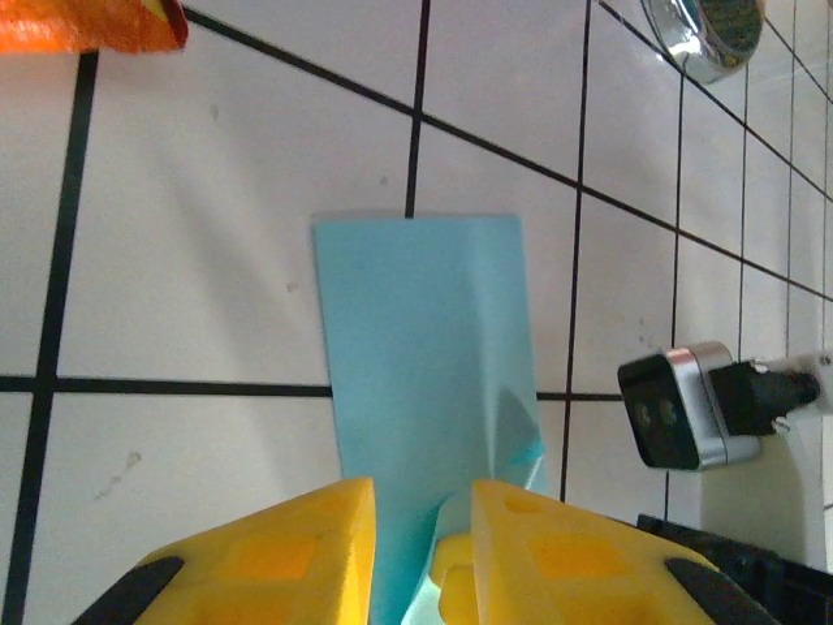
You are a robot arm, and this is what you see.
If only the left half of the picture were blacked out, would the red-and-orange snack packet seen at (134, 26) be mostly blacked out too?

Yes.

If this photo were flipped left-to-right, on which side would the red-and-orange snack packet seen at (134, 26) appear, left or right?

Right.

